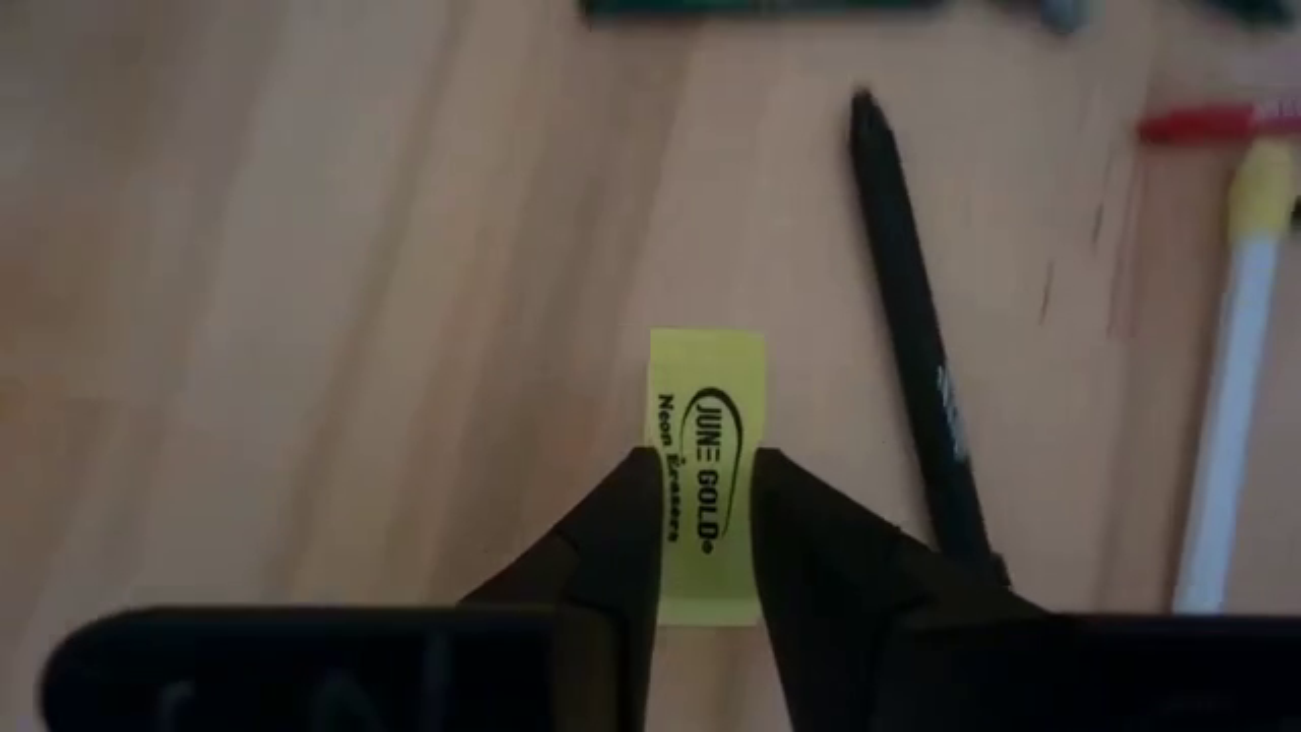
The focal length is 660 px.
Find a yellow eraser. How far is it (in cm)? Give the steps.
Pixel: (706, 373)
Opposite edges: (705, 330), (705, 625)
Apparent size = 625 − 330 = 295 px
True size ≈ 4.8 cm
Distance from the camera = focal length × true size ÷ apparent size = 660 × 4.8 ÷ 295 = 10.7 cm
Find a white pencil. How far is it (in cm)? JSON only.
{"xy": [1263, 194], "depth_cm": 15.8}
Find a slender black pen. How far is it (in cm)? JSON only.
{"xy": [879, 165], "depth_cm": 14.1}
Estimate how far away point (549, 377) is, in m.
0.132
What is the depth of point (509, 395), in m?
0.130
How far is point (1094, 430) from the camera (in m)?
0.147
